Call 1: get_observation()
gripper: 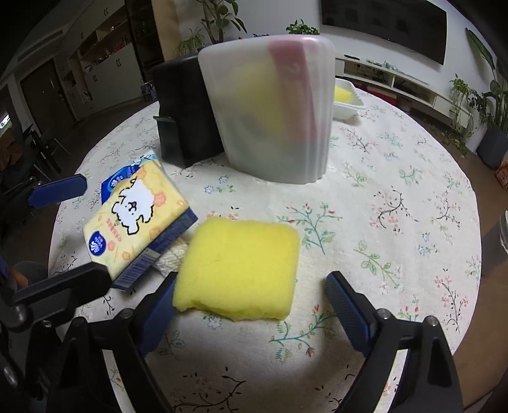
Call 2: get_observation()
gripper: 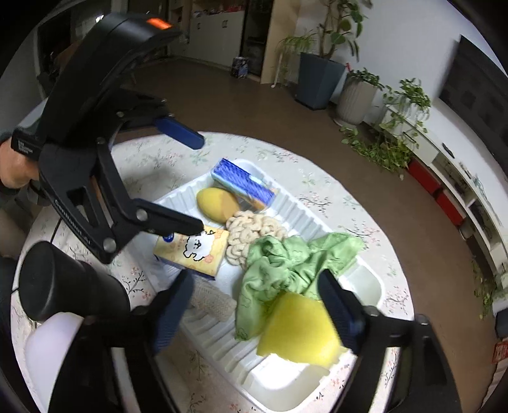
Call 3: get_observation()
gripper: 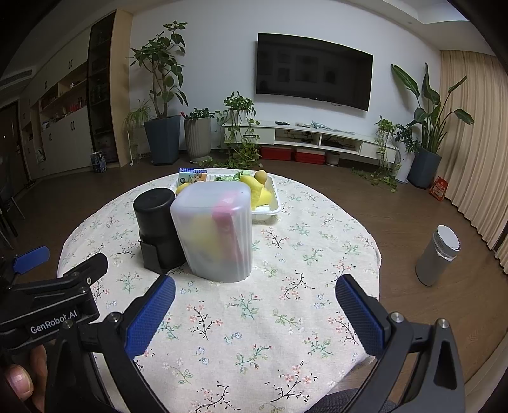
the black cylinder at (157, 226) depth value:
255 mm
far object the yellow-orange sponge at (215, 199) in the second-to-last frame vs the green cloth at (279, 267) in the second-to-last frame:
The yellow-orange sponge
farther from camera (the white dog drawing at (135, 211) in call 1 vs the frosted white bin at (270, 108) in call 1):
The frosted white bin
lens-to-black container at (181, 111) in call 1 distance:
157 mm
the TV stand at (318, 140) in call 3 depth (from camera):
1876 mm
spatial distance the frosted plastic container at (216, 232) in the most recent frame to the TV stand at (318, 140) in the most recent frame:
1994 mm
